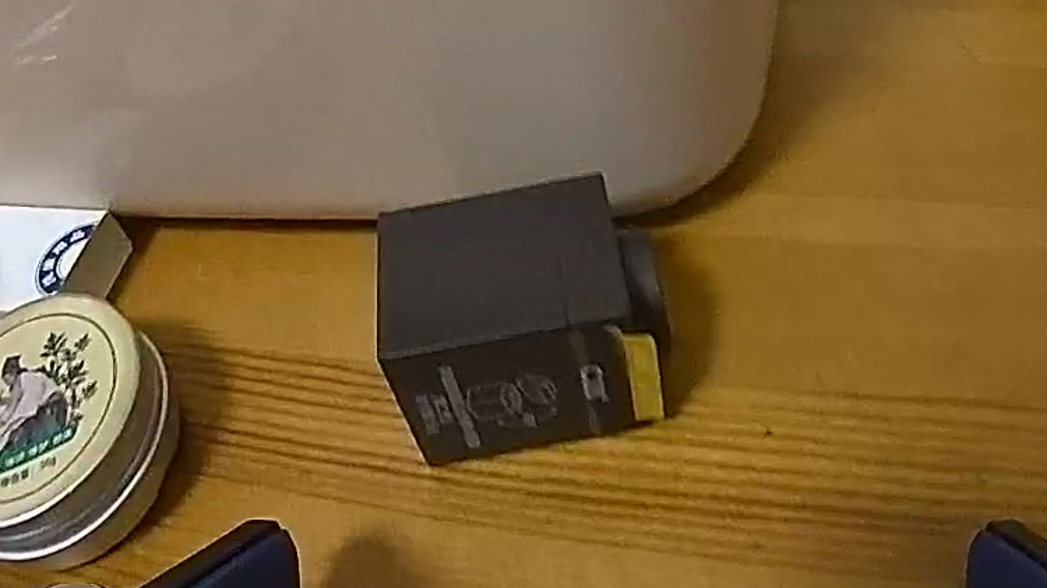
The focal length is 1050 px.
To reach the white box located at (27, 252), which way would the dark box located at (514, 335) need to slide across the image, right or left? Left.
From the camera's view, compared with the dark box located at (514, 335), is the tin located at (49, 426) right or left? Left.
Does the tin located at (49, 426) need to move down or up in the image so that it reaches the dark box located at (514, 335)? Up.
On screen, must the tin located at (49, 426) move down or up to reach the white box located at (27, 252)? Up.
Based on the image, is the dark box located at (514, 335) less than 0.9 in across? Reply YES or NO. NO.
